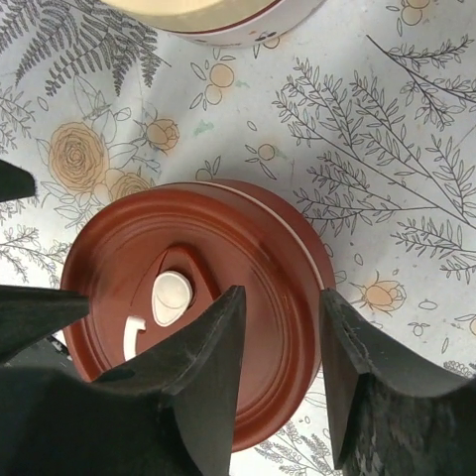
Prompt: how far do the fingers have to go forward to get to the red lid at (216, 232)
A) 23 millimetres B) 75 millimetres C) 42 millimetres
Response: A) 23 millimetres

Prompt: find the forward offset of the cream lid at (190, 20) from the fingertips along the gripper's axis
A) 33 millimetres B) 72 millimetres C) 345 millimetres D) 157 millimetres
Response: B) 72 millimetres

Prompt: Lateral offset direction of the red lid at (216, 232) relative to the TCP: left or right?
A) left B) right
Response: A) left

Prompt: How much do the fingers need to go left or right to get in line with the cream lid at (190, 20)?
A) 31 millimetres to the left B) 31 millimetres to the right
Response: A) 31 millimetres to the left

